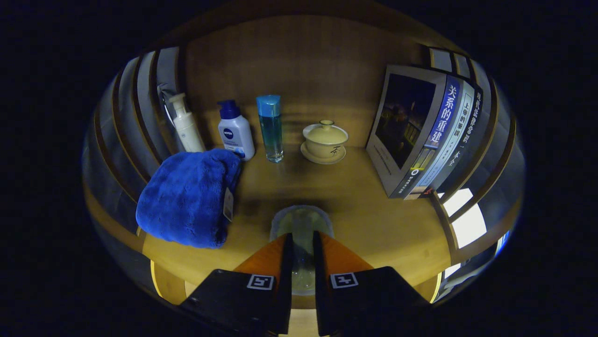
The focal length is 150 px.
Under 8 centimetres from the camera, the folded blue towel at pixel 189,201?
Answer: no
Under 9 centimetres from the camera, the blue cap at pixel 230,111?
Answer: no
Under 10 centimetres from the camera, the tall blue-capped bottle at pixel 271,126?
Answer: no
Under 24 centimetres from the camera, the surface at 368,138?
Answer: no
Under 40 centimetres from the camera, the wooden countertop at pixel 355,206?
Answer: yes
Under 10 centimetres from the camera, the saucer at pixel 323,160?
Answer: no
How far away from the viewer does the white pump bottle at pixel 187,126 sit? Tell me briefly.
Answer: Roughly 24 centimetres from the viewpoint.
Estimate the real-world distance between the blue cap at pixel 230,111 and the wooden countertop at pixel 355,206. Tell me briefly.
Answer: ~27 centimetres
